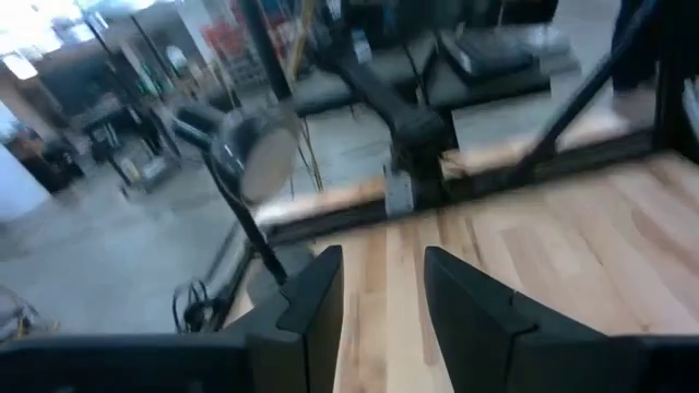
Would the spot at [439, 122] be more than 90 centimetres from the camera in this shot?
no
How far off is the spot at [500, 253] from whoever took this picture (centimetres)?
approx. 48.4 centimetres
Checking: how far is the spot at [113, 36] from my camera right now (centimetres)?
approx. 353.3 centimetres
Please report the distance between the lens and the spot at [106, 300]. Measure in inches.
approx. 97.6 inches
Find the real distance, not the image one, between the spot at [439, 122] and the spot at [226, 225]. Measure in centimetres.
approx. 250.9 centimetres
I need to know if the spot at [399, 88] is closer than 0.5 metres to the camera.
no
